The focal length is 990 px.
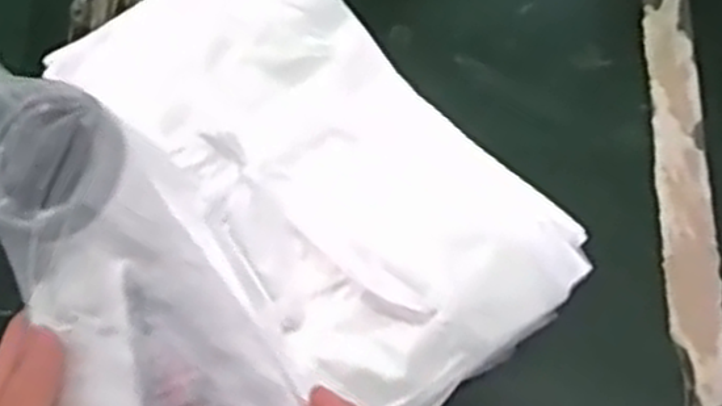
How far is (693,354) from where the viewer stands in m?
0.506

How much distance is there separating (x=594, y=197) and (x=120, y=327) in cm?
28.1

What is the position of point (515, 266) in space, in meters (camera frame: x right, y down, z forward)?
(0.070, 0.029, 0.470)

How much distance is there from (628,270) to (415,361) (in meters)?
0.134

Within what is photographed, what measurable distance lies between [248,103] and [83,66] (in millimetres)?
80

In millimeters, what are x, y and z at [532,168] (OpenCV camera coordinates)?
(88, -18, 532)

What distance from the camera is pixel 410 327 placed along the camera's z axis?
44.5cm

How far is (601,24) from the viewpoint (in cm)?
57.0

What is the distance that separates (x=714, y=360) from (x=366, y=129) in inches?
7.99

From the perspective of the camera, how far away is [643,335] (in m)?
0.504

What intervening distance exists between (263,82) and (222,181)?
59 millimetres

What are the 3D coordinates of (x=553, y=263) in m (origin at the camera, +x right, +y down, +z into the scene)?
(0.087, 0.028, 0.472)

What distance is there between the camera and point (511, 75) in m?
0.556

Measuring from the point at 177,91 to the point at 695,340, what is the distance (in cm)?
28.0

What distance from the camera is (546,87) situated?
555mm

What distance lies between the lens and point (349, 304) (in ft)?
1.460

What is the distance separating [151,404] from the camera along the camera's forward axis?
12.89 inches

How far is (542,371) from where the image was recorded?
1.614 feet
